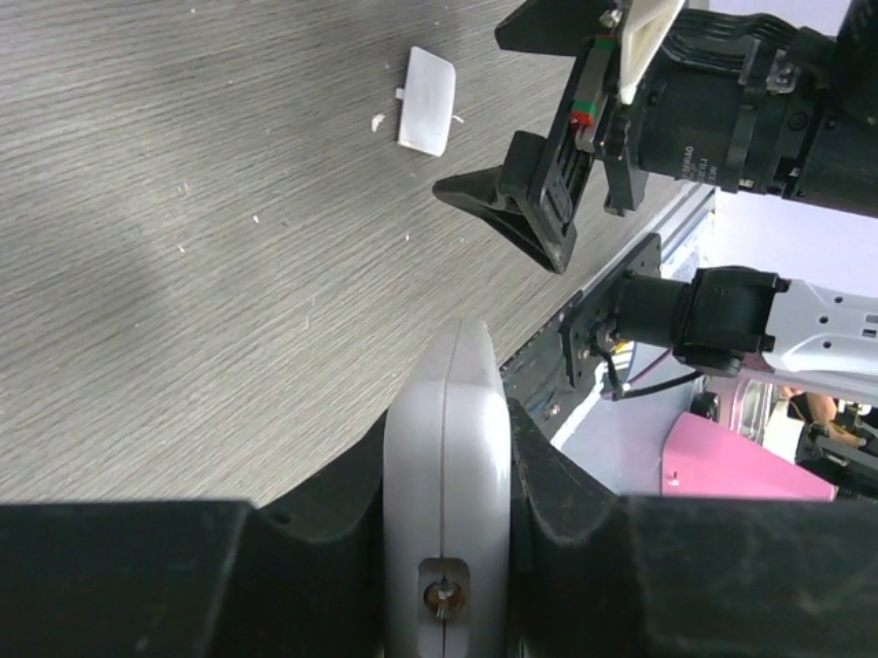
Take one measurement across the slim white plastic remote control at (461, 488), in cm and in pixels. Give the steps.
Real span ≈ 1.6 cm
Endpoints: (384, 488), (509, 488)
Apparent span = 509 - 384 = 125 px
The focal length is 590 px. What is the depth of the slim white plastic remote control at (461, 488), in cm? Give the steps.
Distance from the camera = focal length · real span / apparent span = 590 · 1.6 / 125 = 7.6 cm
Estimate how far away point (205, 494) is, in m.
0.254
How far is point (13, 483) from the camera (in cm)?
19.5
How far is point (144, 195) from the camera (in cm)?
21.0
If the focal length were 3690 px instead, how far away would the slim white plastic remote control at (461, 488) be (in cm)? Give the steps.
Distance from the camera = focal length · real span / apparent span = 3690 · 1.6 / 125 = 47.2 cm
